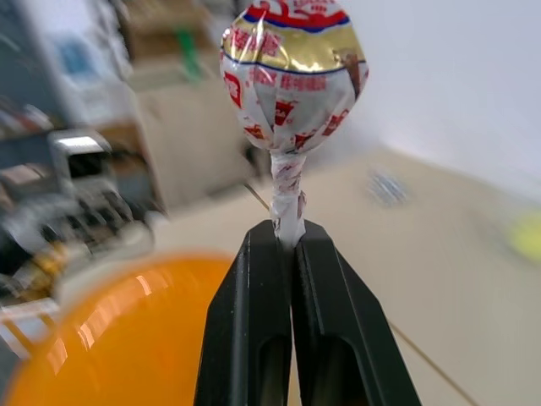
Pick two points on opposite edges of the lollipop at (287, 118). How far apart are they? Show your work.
Actual span ≈ 2.8 cm
Endpoints: (244, 133), (360, 94)
Span in the image = sqrt((360 - 244)^2 + (133 - 94)^2) = 122 px
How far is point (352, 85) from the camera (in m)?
0.07
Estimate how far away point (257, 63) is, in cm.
6.9
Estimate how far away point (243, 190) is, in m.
0.70
